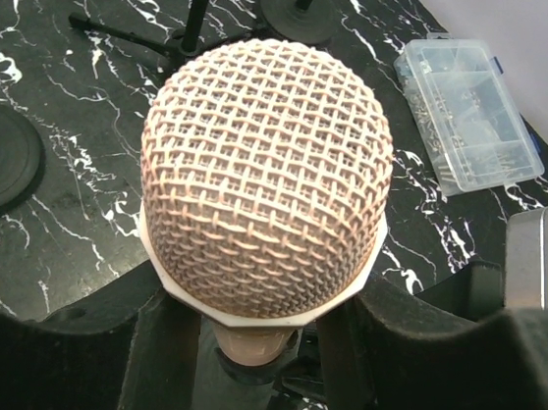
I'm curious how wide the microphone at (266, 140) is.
Looks like 56 millimeters.
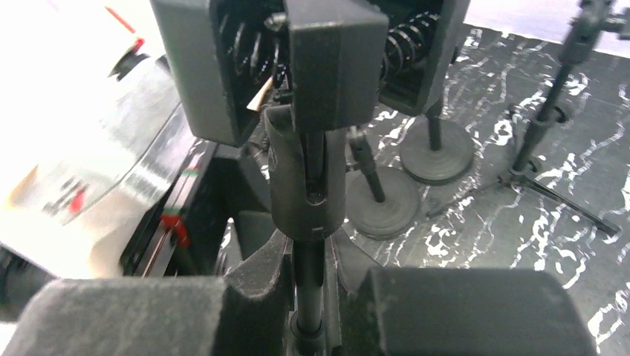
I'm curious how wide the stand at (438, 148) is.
Looks like 104 millimeters.
